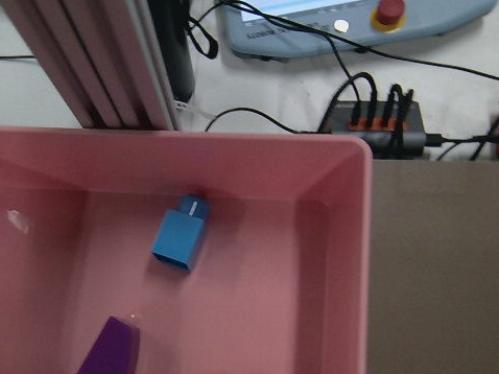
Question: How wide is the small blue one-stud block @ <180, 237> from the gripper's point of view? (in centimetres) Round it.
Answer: 3 centimetres

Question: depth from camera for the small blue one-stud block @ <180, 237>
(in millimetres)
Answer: 377 millimetres

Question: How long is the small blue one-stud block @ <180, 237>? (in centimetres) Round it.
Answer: 6 centimetres

